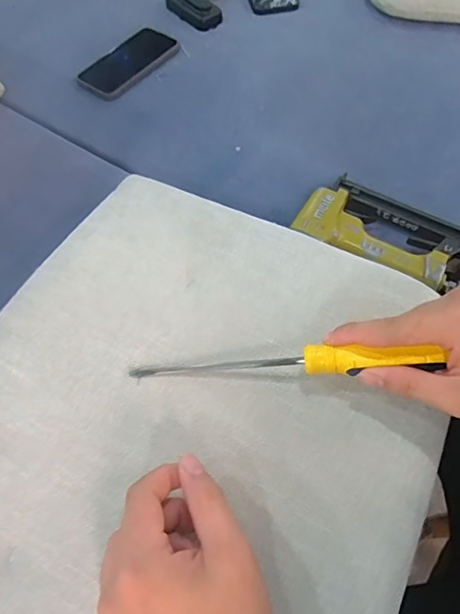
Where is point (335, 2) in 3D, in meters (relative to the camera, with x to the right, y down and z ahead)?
(0.184, -0.530, 0.790)

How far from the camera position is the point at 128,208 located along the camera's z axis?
1.524 feet

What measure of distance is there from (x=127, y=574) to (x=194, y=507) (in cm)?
5.2

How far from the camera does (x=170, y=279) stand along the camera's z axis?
41.6 cm

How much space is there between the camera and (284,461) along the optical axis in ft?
1.107

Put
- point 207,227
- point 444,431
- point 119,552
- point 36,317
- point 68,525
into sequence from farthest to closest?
point 207,227, point 36,317, point 444,431, point 68,525, point 119,552

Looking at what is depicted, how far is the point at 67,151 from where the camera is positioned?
0.626 metres

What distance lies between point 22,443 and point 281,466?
0.652 feet

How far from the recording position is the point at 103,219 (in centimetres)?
45.6

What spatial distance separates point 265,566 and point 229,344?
165 mm

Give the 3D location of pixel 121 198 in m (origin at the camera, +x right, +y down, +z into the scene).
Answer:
(-0.113, -0.114, 0.476)

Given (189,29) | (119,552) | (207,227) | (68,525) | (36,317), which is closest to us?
(119,552)

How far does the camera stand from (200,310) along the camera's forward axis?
39.9cm

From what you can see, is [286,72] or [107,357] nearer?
[107,357]

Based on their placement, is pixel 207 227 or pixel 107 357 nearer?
pixel 107 357

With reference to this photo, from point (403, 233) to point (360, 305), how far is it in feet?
0.577

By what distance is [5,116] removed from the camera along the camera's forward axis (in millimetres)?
661

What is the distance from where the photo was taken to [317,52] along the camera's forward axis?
2.363ft

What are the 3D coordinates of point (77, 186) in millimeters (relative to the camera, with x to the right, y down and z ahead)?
(-198, -156, 588)

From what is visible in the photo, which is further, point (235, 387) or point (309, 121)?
point (309, 121)

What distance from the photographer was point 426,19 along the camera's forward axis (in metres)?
0.746

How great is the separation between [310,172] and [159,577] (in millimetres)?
505

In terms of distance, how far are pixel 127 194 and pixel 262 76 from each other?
0.355 m
